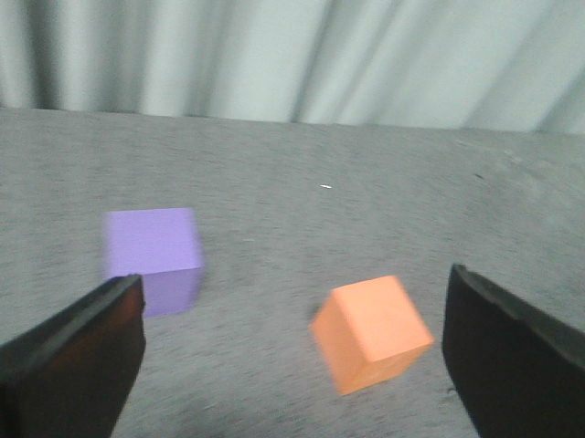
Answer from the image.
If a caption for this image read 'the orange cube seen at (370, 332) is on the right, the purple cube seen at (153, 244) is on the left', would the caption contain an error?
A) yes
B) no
B) no
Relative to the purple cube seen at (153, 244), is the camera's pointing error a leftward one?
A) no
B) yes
A) no
